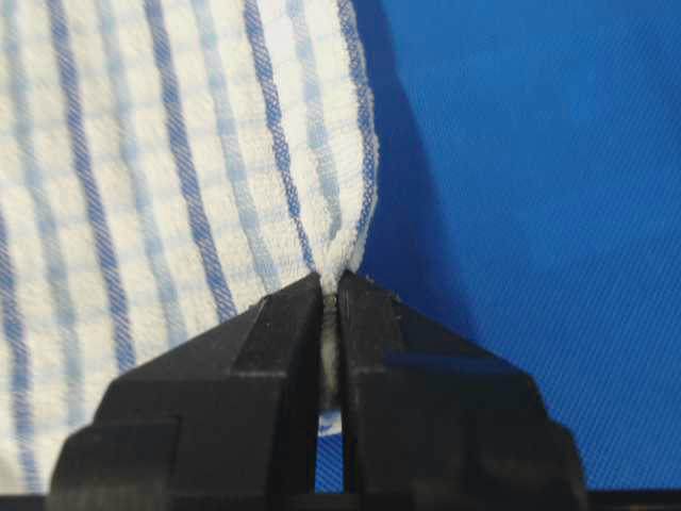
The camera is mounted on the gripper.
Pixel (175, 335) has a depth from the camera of 17.9 cm.
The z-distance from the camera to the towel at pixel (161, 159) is 18.5 cm.
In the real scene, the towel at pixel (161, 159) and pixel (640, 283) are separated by 13.2 cm, point to point.
